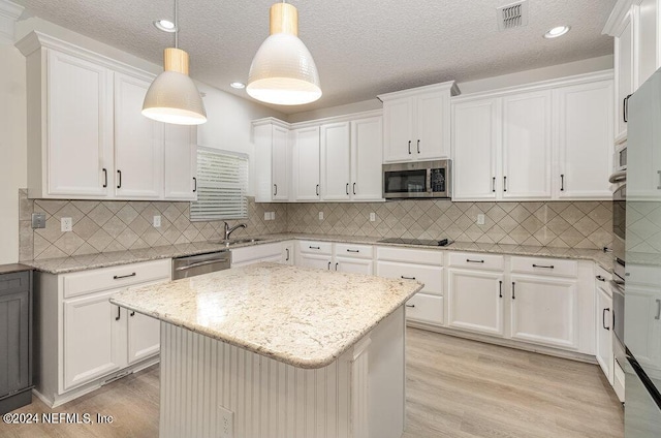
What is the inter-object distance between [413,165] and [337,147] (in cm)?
112

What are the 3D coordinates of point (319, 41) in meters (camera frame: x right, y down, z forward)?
(-0.09, -1.52, 2.82)

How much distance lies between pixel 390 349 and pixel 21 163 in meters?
2.95

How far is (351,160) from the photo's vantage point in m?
4.21

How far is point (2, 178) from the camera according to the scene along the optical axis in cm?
237

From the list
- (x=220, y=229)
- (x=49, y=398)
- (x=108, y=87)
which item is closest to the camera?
(x=49, y=398)

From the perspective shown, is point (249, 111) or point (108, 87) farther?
point (249, 111)

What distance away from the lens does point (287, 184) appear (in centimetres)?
466

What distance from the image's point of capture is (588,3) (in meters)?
2.30

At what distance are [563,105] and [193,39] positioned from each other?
3.35m

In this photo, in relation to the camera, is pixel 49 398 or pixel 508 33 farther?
pixel 508 33

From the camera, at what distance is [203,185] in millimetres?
3871

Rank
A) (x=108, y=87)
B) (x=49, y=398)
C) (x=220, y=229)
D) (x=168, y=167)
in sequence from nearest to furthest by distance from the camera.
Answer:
(x=49, y=398) < (x=108, y=87) < (x=168, y=167) < (x=220, y=229)

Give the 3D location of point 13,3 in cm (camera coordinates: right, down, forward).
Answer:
(-226, -154, 234)

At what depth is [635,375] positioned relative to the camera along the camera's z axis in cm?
123

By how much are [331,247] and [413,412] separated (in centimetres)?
220

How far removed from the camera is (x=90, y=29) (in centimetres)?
267

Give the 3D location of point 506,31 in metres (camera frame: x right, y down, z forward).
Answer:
(1.43, -1.52, 2.66)

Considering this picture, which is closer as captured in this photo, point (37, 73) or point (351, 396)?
point (351, 396)

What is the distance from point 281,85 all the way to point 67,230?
2404mm

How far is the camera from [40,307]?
2.30m

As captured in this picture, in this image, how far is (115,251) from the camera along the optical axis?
2975 mm

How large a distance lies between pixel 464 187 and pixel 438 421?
7.50 feet
